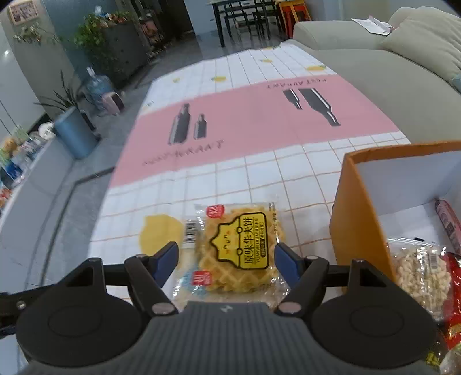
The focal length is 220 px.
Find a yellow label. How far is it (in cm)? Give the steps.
Position in the image: (239, 241)
Edges: (212, 244), (267, 239)
Size in the image = sqrt((267 - 212)**2 + (244 - 239)**2) = 55 px
Physical size ~ 5.0 cm
Depth = focal length * physical size / size in the image = 220 * 5.0 / 55 = 20.0 cm
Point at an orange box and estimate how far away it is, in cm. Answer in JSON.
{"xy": [389, 188], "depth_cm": 16.4}
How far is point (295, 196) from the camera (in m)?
0.272
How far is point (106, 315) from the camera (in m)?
0.049
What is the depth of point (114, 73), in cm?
219.9
